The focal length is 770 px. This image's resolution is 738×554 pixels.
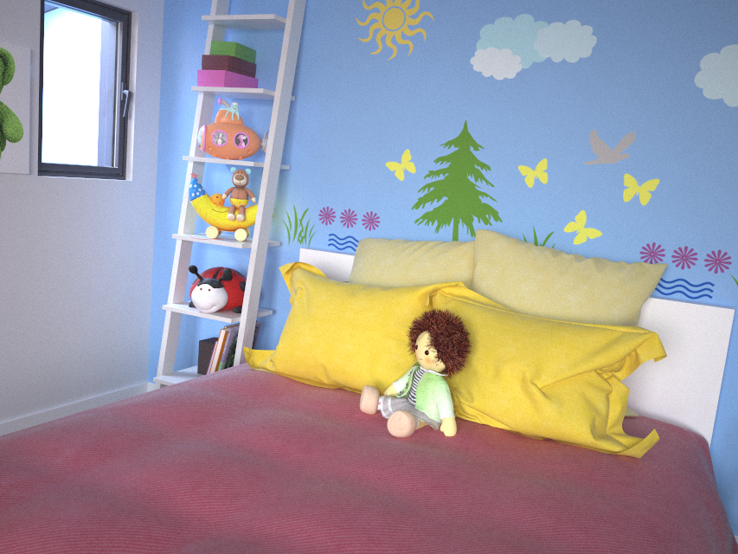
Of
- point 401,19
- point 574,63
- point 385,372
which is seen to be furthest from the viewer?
point 401,19

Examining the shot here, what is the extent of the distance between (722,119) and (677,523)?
132 cm

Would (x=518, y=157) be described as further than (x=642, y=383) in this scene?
Yes

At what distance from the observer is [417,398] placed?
2025 millimetres

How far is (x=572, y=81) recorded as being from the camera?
2.61 metres

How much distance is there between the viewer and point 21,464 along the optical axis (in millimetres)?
1539

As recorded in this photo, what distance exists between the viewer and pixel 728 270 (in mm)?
2438

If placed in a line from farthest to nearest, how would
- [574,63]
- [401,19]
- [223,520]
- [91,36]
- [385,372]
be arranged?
[91,36], [401,19], [574,63], [385,372], [223,520]

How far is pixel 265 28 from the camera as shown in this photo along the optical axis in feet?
10.1

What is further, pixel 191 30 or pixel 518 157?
pixel 191 30

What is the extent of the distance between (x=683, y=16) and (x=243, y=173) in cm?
160

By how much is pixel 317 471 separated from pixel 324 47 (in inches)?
73.7

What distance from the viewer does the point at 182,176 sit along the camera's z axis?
3354mm

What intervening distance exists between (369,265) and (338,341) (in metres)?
0.47

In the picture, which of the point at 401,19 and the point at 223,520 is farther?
the point at 401,19

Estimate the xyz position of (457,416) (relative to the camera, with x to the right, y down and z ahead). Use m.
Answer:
(0.24, 0.38, 2.09)

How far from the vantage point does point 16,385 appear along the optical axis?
9.41ft

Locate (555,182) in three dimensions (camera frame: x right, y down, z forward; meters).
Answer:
(0.64, -0.32, 2.65)

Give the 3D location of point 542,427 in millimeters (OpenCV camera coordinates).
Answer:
(447, 387, 1970)

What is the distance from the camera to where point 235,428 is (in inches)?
73.2

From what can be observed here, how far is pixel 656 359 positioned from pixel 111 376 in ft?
7.53

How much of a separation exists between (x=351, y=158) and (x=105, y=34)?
1144 mm

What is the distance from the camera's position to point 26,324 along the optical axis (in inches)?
113
